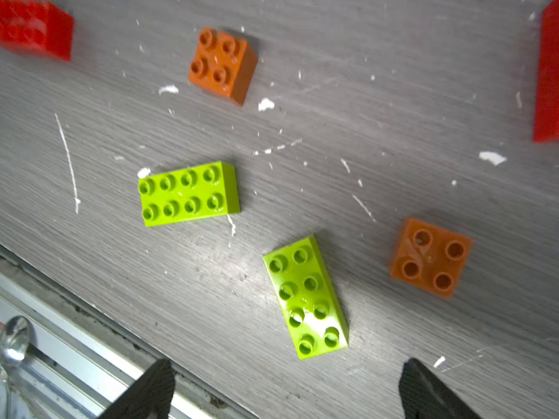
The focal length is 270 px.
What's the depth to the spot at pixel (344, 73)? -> Looks like 6.4 inches.
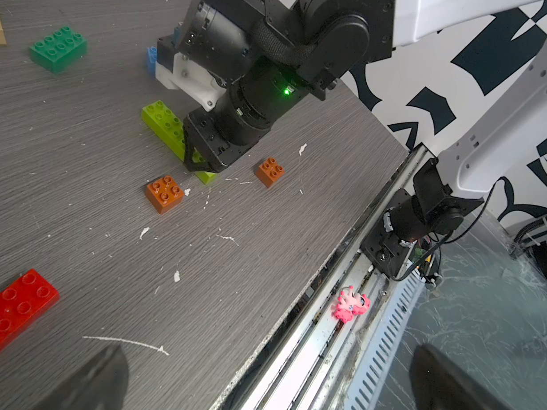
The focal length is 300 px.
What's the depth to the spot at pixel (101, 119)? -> Looks like 14.8 inches.
